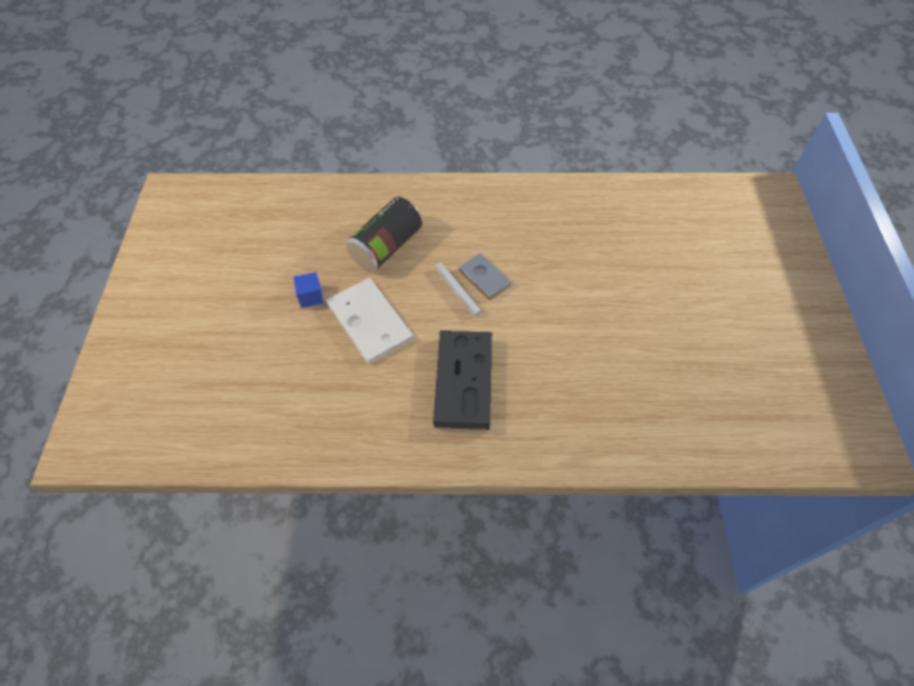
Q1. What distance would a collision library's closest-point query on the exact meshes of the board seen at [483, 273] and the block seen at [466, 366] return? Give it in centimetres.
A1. 7 centimeters

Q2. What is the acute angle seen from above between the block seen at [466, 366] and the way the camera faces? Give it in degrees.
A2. 3 deg

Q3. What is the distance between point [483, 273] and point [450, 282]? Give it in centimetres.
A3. 6 centimeters

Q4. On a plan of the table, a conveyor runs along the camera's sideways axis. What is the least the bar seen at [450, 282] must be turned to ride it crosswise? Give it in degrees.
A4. 33 deg

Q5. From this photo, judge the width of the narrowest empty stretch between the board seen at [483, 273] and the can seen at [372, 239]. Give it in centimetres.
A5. 10 centimeters

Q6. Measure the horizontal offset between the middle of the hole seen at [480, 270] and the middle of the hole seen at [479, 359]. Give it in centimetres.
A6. 17 centimeters

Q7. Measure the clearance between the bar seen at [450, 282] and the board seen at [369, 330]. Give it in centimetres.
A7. 10 centimeters

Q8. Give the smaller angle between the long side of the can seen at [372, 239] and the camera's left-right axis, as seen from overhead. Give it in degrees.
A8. 53 deg

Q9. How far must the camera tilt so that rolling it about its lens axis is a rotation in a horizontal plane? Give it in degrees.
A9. 32 deg

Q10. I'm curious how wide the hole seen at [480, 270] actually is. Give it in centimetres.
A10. 2 centimeters

